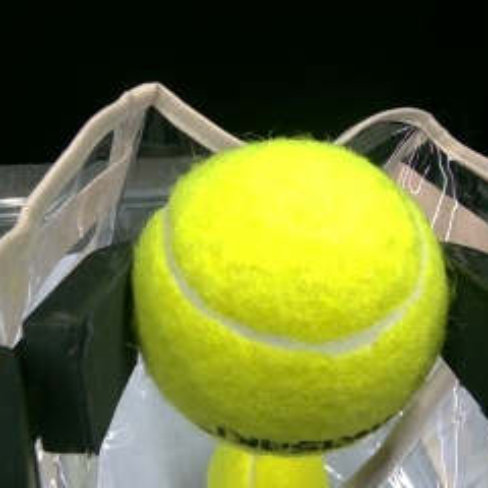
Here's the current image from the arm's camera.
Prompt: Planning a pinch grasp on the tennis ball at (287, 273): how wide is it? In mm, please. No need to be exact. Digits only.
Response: 46

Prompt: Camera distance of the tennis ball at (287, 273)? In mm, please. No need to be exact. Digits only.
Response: 56

